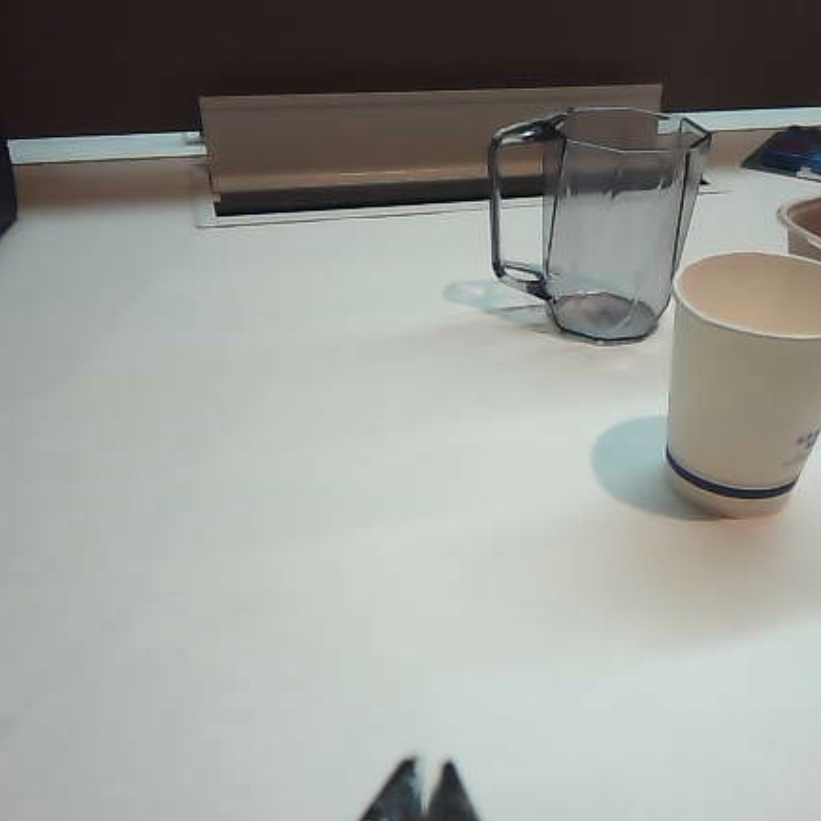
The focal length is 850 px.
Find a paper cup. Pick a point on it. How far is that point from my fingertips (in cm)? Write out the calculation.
Where the fingertips would meet: pixel (423, 797), depth ≈ 9.5 cm
Paper cup: pixel (769, 375), depth ≈ 29.2 cm
Forward = object depth − fingertip depth = 29.2 − 9.5 = 19.7 cm
Right of the fingertips ≈ 9.9 cm
Down from the fingertips ≈ -6.5 cm
Straight-line distance = √(forward² + right² + down²) = √(19.7² + 9.9² + (-6.5)²) = 23.0 cm
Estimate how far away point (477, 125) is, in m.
0.680
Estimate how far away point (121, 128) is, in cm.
63.9
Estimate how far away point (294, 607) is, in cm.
28.9
